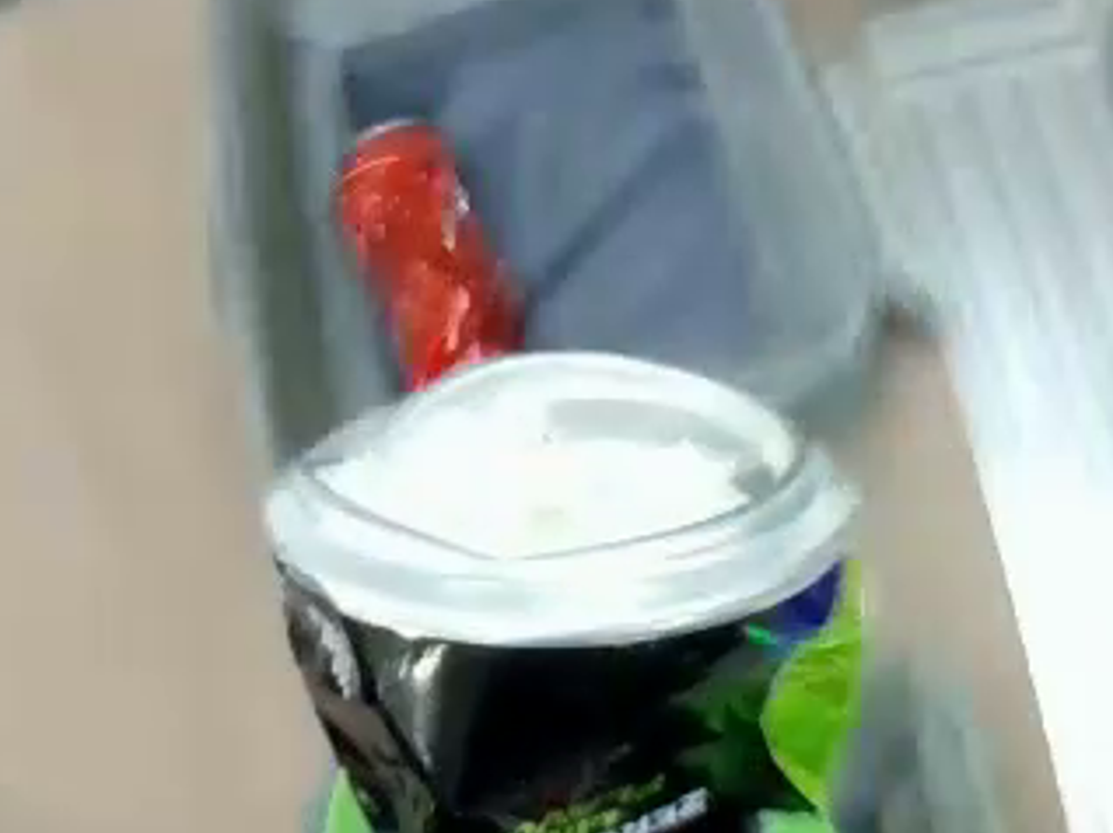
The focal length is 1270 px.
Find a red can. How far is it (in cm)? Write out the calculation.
Pixel: (404, 211)
Opposite edges: (365, 272), (481, 224)
Size in the image = √((481 − 365)² + (272 − 224)²) = 126 px
True size ≈ 5.2 cm
Depth = focal length × true size ÷ size in the image = 1270 × 5.2 ÷ 126 = 52.4 cm
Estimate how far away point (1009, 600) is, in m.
0.45
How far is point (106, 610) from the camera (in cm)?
54.9
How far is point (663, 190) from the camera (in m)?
0.53
